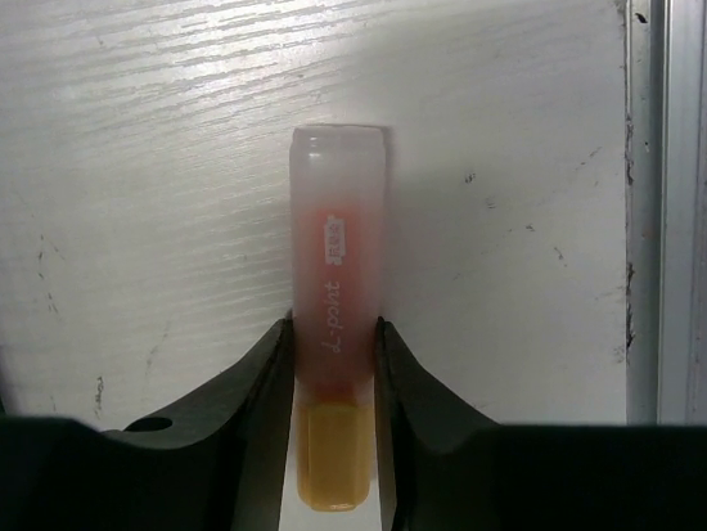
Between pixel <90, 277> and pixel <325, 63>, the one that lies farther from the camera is pixel <90, 277>.
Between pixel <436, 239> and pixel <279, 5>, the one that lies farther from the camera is pixel <436, 239>.
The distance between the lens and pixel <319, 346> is 0.136 m.
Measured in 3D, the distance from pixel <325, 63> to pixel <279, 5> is 0.017 m.
